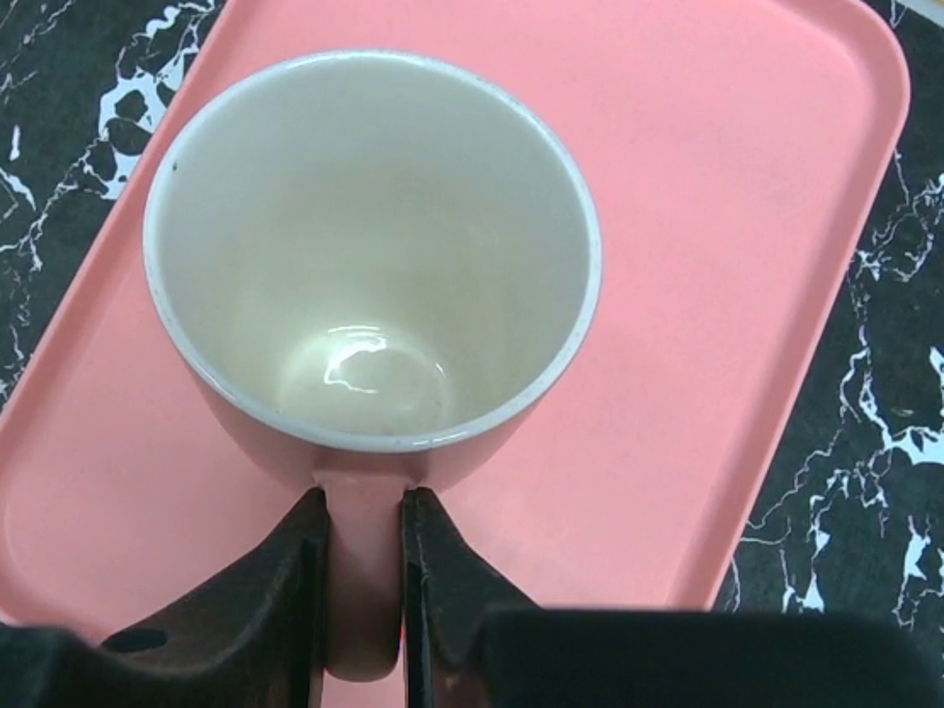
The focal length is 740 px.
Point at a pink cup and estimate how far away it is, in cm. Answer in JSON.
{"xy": [375, 256], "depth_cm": 16.4}
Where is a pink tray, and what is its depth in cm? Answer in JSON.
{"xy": [720, 102], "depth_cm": 25.8}
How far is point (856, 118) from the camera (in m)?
0.263
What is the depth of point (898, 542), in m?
0.258
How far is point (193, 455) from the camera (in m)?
0.227
